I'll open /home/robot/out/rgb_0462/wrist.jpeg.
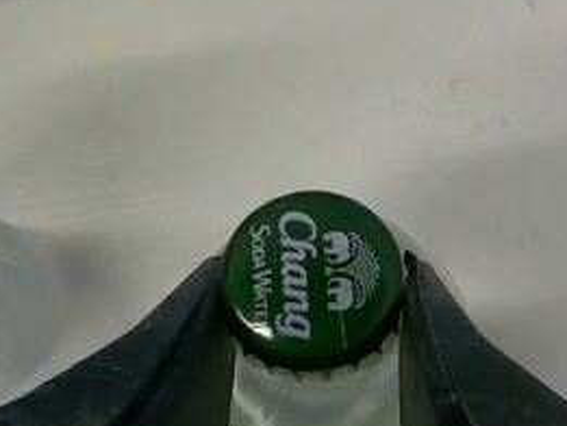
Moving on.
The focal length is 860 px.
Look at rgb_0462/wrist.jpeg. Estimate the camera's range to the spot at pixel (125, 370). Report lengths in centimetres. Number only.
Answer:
9.4
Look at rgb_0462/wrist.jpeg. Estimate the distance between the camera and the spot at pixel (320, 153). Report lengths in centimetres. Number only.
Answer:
31.5
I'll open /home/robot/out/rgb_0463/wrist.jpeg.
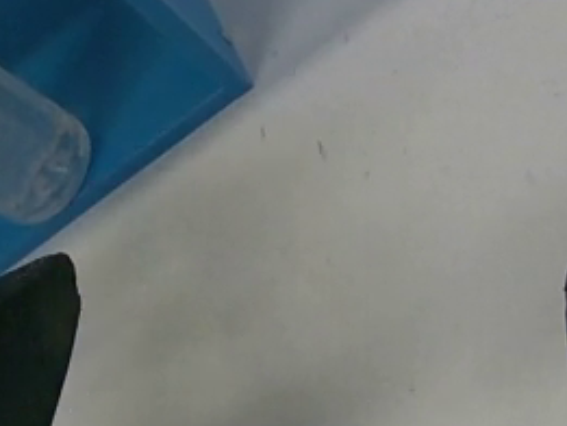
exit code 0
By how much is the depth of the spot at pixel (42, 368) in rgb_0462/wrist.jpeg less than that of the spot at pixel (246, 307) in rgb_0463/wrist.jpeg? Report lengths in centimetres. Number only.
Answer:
8.1
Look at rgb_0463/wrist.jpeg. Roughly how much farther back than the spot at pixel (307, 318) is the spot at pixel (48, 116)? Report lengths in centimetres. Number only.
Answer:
6.2
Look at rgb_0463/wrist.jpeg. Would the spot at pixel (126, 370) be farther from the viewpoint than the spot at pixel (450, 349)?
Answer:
Yes.
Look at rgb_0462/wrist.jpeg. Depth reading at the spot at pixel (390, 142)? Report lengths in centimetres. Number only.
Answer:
31.5
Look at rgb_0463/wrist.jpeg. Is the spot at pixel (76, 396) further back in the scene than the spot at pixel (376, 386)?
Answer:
Yes.
